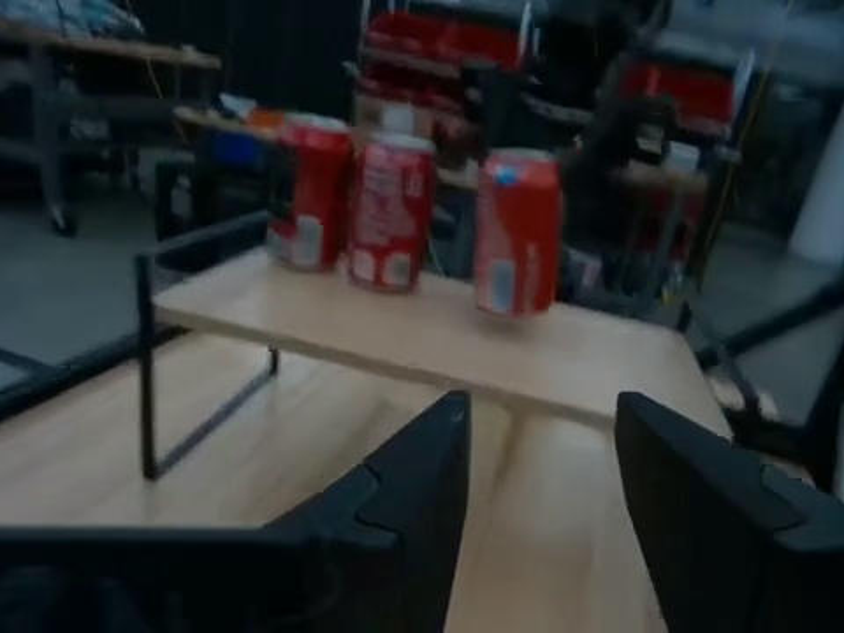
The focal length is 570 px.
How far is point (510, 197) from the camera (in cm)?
40.5
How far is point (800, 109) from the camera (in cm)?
433.2
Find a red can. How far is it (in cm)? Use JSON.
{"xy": [517, 192], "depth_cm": 40.3}
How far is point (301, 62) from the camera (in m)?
4.148
